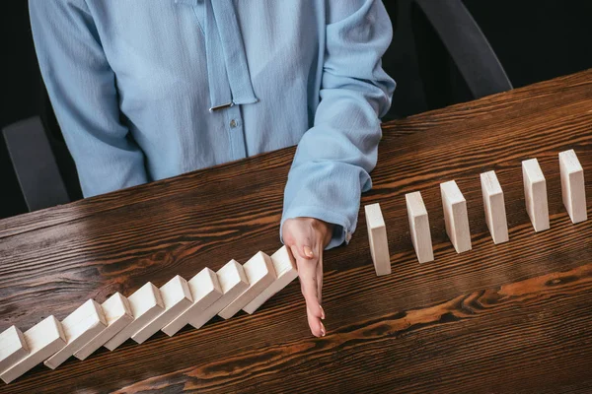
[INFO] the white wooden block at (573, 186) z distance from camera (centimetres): 120
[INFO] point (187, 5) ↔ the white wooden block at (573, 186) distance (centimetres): 47
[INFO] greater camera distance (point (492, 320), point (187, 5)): point (187, 5)
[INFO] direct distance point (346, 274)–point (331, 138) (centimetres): 17
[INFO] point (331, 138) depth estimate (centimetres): 130
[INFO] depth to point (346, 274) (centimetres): 121
